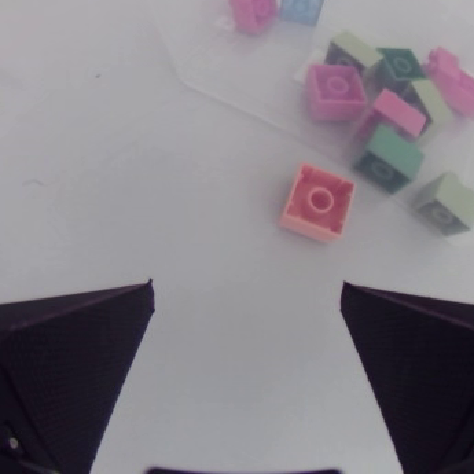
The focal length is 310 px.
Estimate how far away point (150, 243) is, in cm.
16.6
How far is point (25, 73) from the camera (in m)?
0.201
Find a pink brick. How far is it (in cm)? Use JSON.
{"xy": [320, 198], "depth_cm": 15.8}
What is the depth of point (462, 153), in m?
0.196
